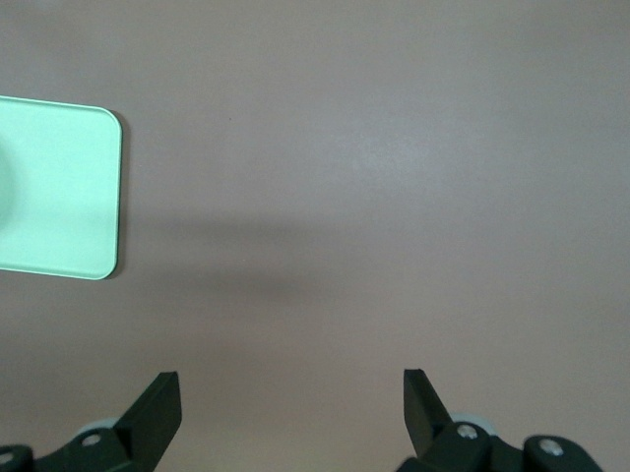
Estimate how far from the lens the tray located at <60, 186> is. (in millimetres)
I'd estimate 585 millimetres.

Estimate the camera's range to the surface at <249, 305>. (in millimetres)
611 millimetres or so.

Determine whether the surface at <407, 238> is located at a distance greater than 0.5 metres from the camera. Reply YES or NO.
YES.

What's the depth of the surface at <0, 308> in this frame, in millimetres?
620 millimetres or so.

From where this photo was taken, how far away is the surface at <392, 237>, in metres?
The camera is 0.590 metres from the surface at <392, 237>.

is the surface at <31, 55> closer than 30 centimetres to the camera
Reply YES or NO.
NO.

